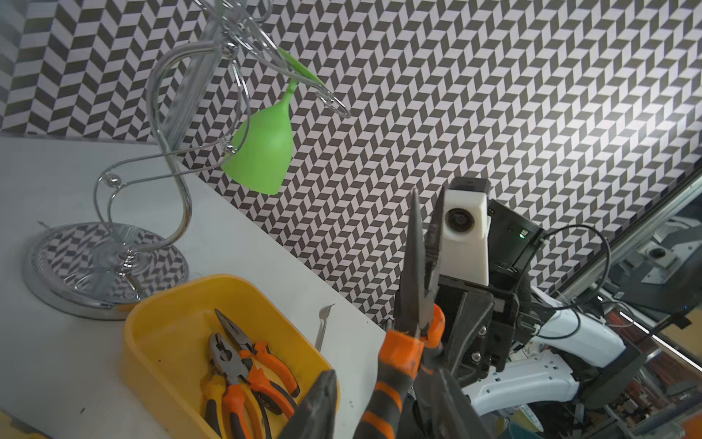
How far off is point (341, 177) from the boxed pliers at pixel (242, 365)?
45.1 cm
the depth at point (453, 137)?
59.5 cm
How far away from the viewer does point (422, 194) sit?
64.2 cm
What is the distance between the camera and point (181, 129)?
62.1 cm
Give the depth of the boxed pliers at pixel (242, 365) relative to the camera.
32.3 cm
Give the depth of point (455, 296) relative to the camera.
19.2 cm
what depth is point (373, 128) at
60.3 cm
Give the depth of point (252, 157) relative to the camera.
33.6 cm
